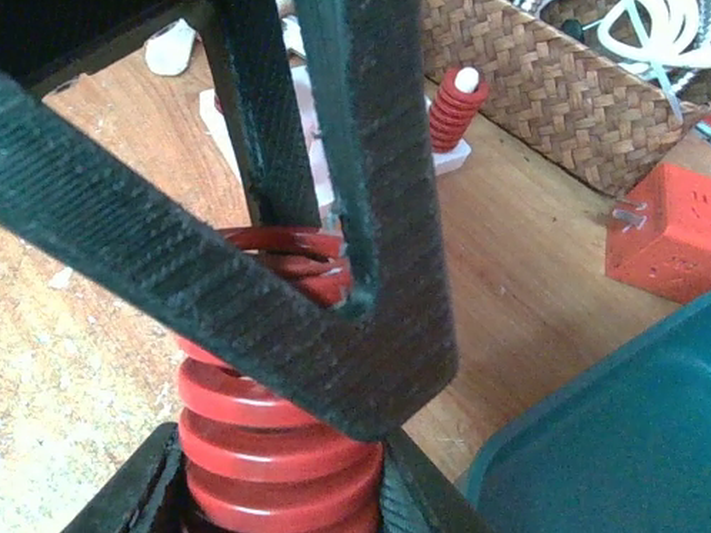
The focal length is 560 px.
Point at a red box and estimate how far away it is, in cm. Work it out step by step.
Position in the image: (681, 223)
Opposite edges: (658, 295), (697, 174)
Span in the image = √((697 - 658)² + (295 - 174)²) = 127 px
Actual span ≈ 7.9 cm
Depth = focal length × actual span / span in the image = 560 × 7.9 / 127 = 34.8 cm
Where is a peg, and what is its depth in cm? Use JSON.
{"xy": [467, 80], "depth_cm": 34.2}
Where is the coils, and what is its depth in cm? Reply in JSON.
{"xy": [274, 473], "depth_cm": 7.0}
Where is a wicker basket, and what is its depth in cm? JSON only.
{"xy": [567, 73], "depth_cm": 36.0}
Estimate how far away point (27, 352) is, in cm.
29.3
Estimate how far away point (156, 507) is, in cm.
6.9
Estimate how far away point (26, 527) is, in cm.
25.1
